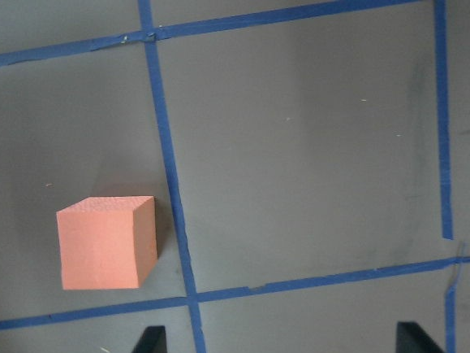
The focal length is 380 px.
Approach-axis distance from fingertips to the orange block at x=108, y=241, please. Around 125mm.
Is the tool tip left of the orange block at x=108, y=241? No.
